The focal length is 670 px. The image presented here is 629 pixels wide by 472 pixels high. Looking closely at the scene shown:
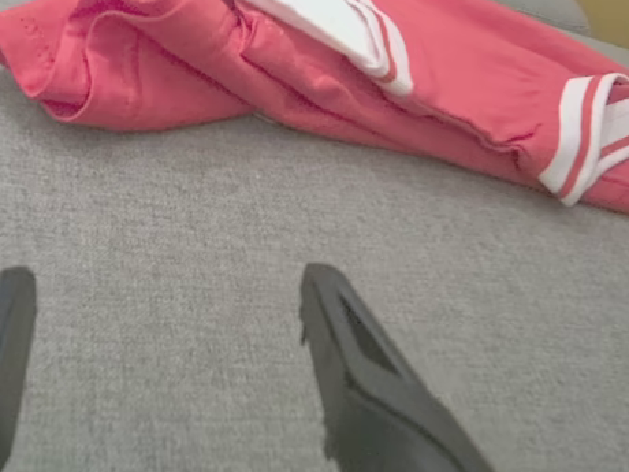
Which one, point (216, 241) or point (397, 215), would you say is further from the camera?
point (397, 215)

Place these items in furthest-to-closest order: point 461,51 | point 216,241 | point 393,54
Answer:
point 461,51 > point 393,54 > point 216,241

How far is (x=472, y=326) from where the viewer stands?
0.20 m

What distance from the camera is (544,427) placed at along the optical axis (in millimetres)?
189

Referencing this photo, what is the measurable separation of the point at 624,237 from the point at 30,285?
23.3 cm

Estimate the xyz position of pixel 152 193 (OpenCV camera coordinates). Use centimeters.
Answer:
(-4.5, -1.2, 18.3)

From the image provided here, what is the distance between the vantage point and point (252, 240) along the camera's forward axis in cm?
18.7

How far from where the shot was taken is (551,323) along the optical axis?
218mm

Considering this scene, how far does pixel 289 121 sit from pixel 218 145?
0.094 feet

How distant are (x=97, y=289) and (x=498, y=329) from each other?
4.56 inches

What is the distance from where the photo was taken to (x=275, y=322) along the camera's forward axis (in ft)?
0.56

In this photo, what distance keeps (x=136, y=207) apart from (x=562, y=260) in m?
0.14

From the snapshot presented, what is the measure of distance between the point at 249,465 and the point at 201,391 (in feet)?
0.06

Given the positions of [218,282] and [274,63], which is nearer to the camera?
[218,282]

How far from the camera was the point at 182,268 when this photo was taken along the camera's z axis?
0.556ft

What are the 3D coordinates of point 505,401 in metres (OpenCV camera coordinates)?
(0.048, 0.043, 0.188)

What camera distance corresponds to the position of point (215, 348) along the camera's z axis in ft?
0.52

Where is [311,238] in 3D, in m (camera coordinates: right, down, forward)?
(-0.001, 0.001, 0.198)

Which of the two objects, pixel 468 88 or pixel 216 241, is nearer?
pixel 216 241

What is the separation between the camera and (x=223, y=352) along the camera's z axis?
0.16m

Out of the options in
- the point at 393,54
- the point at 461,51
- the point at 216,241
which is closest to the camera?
the point at 216,241

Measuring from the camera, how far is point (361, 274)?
7.72 inches

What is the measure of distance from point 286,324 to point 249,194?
0.150 ft
